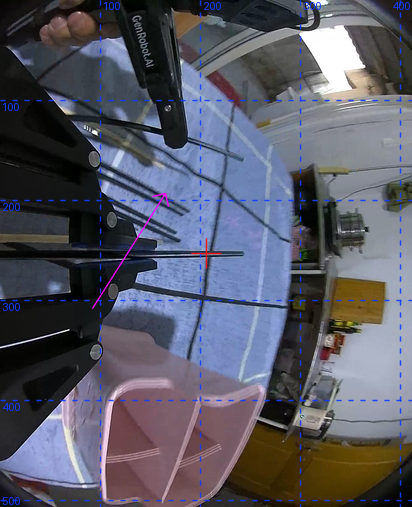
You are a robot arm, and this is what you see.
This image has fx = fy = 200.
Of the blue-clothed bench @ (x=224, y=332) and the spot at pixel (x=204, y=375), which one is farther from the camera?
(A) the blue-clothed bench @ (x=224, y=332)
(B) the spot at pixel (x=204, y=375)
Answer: A
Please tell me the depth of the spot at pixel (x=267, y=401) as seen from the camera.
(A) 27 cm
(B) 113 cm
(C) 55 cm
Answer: B
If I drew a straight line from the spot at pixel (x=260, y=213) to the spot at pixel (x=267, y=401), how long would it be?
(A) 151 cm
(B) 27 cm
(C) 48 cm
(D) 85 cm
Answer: A
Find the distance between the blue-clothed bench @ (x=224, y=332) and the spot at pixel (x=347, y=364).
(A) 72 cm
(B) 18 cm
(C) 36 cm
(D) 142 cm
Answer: D
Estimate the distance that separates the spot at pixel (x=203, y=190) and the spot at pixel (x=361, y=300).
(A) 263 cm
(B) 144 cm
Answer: B
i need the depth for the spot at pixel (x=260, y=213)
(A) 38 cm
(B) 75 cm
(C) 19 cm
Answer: A
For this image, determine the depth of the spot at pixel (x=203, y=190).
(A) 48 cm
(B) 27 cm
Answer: B
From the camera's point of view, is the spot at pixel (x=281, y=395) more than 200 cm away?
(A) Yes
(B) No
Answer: B
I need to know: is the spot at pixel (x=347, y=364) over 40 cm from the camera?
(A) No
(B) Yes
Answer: B
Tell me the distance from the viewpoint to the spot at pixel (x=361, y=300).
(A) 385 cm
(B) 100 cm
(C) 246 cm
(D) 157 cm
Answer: B
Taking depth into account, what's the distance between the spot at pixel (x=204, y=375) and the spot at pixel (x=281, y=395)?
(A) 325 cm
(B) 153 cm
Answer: B
